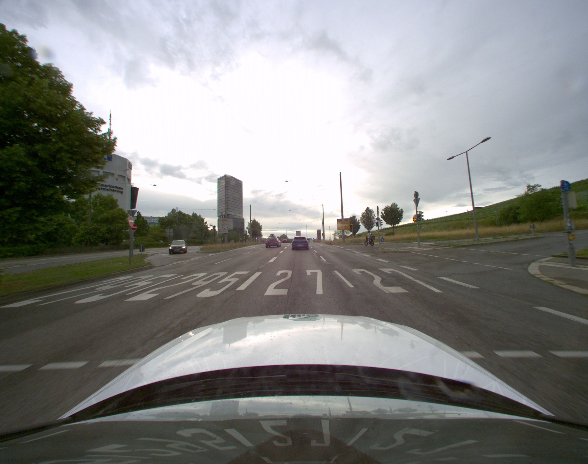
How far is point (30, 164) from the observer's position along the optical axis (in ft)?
23.3

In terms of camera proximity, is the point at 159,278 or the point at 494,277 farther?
the point at 159,278

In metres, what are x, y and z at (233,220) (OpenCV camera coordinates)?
(-10.35, -1.57, 35.11)

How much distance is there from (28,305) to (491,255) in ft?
60.6

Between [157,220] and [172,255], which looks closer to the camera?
[172,255]

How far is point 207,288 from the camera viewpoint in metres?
6.65

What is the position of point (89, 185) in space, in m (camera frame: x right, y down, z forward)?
(-8.33, -1.77, 8.79)

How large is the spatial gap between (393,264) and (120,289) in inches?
430

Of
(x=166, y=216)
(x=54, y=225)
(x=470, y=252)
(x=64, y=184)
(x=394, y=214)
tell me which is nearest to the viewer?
(x=64, y=184)

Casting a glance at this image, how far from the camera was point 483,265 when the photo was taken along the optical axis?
9.23m

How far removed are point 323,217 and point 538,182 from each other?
44.1 metres

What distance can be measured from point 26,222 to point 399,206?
38743 mm

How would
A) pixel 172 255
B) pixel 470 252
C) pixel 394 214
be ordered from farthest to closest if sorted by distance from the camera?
pixel 394 214
pixel 172 255
pixel 470 252

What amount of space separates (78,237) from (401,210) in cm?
5261

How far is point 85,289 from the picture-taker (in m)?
7.55

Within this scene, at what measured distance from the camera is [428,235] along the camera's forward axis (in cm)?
2747

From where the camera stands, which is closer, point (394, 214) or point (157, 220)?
point (394, 214)

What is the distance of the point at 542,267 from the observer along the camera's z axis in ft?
26.1

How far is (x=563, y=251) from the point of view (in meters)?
10.5

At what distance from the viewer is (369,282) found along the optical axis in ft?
21.8

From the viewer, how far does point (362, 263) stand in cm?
1112

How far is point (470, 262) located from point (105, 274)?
1705 cm

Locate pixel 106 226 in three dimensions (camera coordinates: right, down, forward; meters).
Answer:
(-30.81, -0.70, 35.30)
